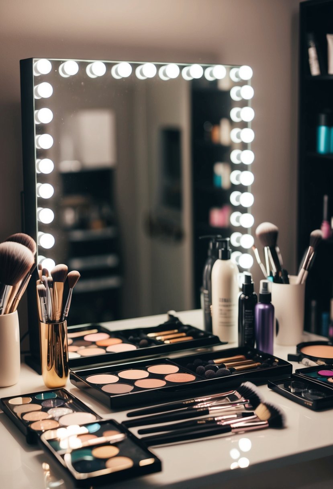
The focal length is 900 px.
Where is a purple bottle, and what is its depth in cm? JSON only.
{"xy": [264, 319], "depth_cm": 141.7}
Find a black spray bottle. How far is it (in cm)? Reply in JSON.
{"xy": [208, 278], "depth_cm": 151.9}
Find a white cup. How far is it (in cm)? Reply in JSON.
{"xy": [289, 311], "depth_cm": 149.6}
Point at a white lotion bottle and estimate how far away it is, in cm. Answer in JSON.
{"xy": [225, 294], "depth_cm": 147.5}
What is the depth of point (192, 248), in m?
1.69
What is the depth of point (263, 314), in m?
1.42
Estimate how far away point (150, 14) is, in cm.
155.2
